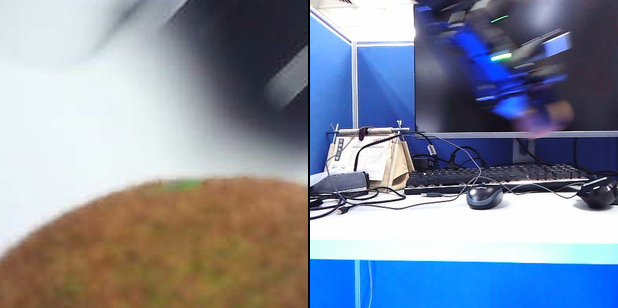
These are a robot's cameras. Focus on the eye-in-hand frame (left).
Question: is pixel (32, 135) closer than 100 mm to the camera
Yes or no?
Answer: no

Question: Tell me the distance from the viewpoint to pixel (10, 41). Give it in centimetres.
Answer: 29.9 cm

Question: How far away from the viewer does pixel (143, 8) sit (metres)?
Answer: 0.292 m

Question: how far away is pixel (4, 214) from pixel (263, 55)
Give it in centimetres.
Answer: 11.0 cm

